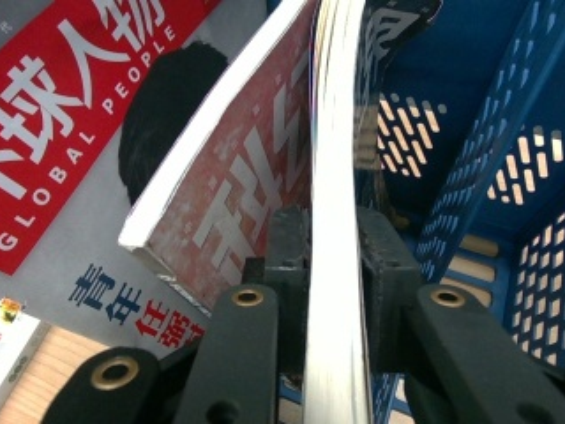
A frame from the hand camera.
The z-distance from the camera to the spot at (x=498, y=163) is 14.3cm.
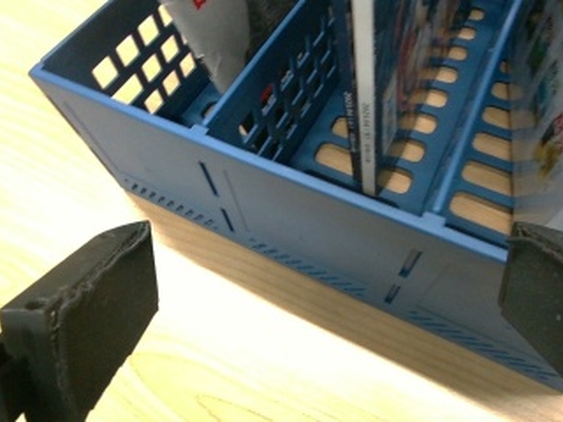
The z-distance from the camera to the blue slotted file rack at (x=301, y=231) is 15.2cm.
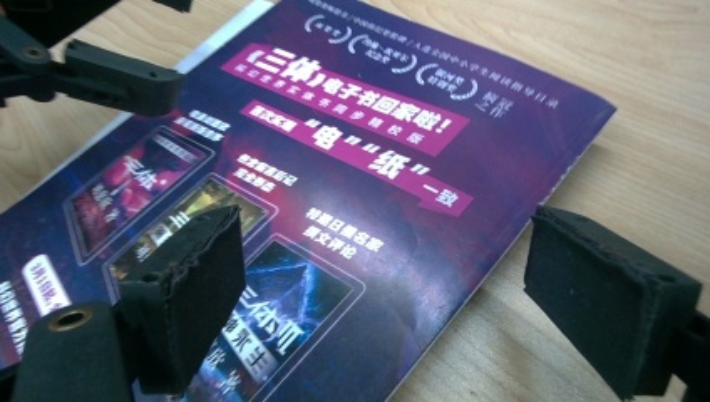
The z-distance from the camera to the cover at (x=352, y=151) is 14.9cm.
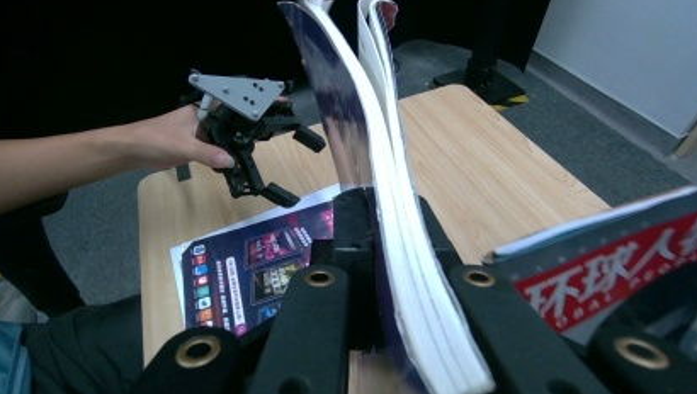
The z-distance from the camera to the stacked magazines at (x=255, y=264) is 43.0cm.
